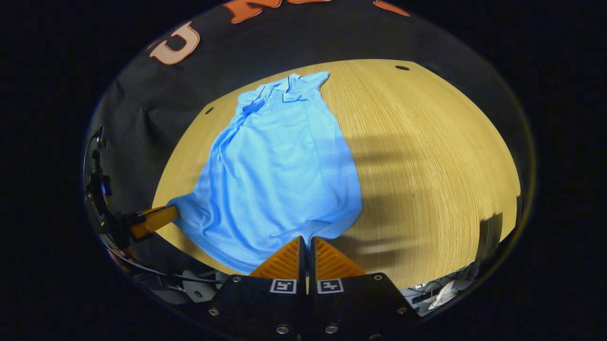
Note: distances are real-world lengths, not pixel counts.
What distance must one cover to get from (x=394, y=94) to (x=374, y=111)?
0.306 ft

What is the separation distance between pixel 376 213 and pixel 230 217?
7.99 inches

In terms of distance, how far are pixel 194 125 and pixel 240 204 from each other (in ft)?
2.006

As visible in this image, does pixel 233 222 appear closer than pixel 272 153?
Yes

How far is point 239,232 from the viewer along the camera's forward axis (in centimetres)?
18.8

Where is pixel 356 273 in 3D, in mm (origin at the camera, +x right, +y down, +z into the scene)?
(35, 75, 77)

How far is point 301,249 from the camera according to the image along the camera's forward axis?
0.113 meters

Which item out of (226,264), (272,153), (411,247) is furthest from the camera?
(272,153)

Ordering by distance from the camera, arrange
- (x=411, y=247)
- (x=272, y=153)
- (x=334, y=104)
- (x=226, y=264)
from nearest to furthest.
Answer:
(x=411, y=247) < (x=226, y=264) < (x=272, y=153) < (x=334, y=104)

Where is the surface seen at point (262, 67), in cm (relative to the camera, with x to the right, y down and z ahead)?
(-17.8, -51.0, 47.4)

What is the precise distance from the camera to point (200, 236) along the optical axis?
7.70 inches

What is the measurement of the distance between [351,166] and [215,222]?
230mm

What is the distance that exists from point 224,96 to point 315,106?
61.4cm

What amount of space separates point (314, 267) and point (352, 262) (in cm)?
2.8

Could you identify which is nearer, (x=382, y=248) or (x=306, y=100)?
(x=382, y=248)

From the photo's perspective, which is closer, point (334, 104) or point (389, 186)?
point (389, 186)

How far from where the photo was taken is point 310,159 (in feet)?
0.717

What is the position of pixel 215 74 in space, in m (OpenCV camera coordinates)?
(-0.404, -0.514, 0.448)

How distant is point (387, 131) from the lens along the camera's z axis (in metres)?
0.204

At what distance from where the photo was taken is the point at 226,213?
8.20 inches

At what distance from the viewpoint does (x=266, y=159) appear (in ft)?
0.799

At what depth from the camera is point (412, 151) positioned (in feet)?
0.568

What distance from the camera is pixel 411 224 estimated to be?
5.15 inches
